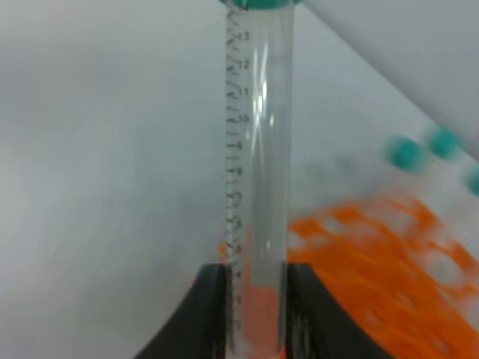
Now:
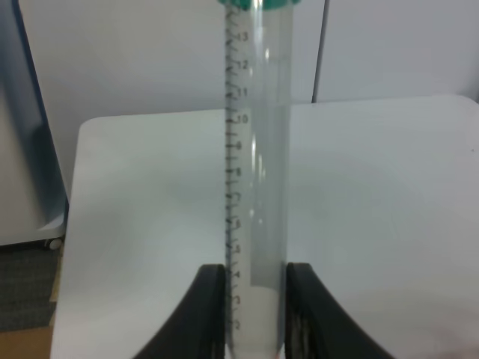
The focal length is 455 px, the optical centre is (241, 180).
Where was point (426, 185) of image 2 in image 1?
[217, 64]
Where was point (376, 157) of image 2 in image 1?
[168, 33]
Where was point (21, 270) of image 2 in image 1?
out of view
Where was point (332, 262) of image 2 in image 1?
[114, 150]
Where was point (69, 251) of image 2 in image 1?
out of view
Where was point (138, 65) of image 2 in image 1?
out of view
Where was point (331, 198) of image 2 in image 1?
[117, 80]
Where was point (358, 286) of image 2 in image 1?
[141, 171]
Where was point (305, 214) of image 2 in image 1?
[85, 99]
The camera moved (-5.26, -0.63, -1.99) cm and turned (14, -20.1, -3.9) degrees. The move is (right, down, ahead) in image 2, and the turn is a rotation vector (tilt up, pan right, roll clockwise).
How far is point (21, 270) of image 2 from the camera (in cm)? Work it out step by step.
Match in image 1: out of view, so can't triangulate
Estimated depth ≈ 128.5 cm
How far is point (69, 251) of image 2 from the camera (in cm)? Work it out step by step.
Match in image 1: out of view, so can't triangulate
Estimated depth ≈ 41.2 cm
